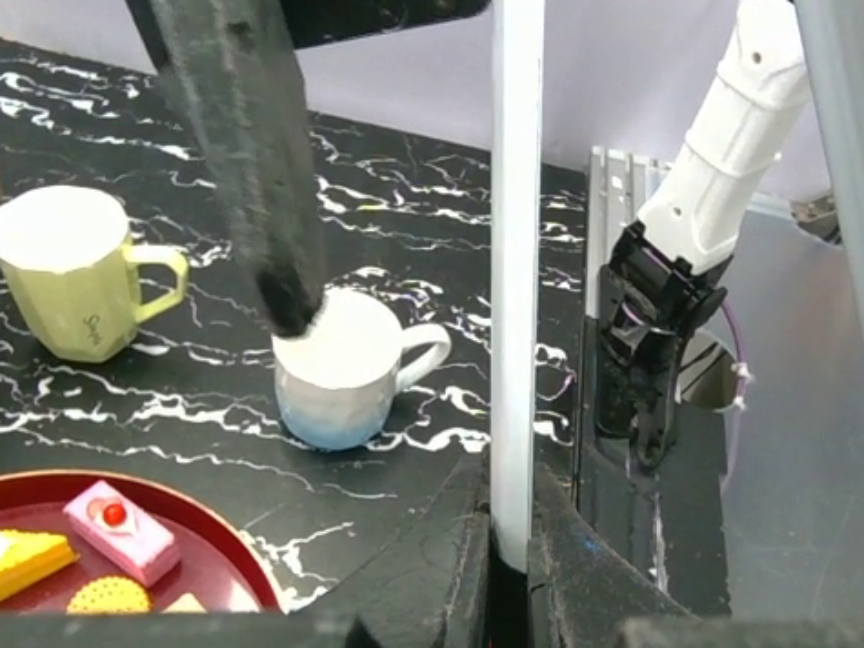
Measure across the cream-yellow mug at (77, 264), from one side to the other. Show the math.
Real size ≈ 9.6 cm
Edge pixels: (20, 312), (128, 223)
Size in pixels = √((128 − 20)² + (312 − 223)²) = 140 px
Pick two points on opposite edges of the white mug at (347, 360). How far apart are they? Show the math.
Real size ≈ 11.2 cm
Edge pixels: (286, 426), (392, 313)
Size in pixels = √((392 − 286)² + (426 − 313)²) = 155 px
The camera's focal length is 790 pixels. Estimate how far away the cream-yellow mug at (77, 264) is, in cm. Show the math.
Distance from the camera = focal length × real size ÷ size in pixels = 790 × 9.6 ÷ 140 = 54.2 cm
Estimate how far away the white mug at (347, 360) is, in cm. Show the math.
Distance from the camera = focal length × real size ÷ size in pixels = 790 × 11.2 ÷ 155 = 57.1 cm
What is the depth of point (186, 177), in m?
0.731
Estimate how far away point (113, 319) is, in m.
0.558
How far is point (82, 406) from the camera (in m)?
0.566
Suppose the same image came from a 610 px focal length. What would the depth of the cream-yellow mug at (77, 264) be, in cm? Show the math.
Distance from the camera = focal length × real size ÷ size in pixels = 610 × 9.6 ÷ 140 = 41.8 cm
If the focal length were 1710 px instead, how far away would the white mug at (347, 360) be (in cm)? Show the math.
Distance from the camera = focal length × real size ÷ size in pixels = 1710 × 11.2 ÷ 155 = 123.6 cm
